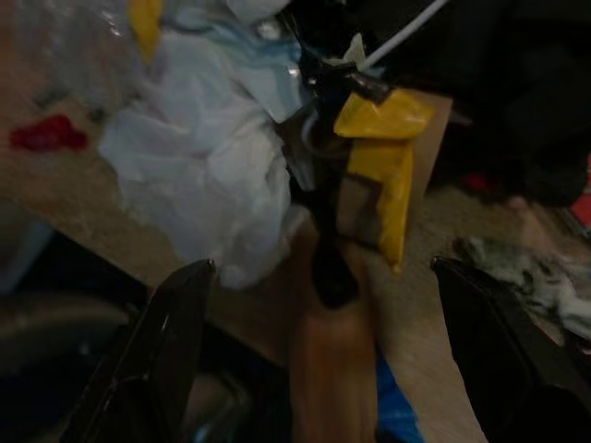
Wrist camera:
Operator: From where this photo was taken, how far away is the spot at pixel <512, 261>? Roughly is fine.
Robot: 19 cm
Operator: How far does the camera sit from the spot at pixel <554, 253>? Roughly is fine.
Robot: 19 cm
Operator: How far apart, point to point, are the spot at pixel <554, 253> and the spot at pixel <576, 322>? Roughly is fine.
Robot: 3 cm
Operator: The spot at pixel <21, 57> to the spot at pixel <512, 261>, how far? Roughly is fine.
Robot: 38 cm
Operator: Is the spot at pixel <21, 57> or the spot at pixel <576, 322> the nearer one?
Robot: the spot at pixel <576, 322>
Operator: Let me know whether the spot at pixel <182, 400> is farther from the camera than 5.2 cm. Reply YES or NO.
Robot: YES
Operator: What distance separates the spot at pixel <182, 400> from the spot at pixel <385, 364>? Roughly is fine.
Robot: 13 cm
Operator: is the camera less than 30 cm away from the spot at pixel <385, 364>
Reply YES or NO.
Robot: YES
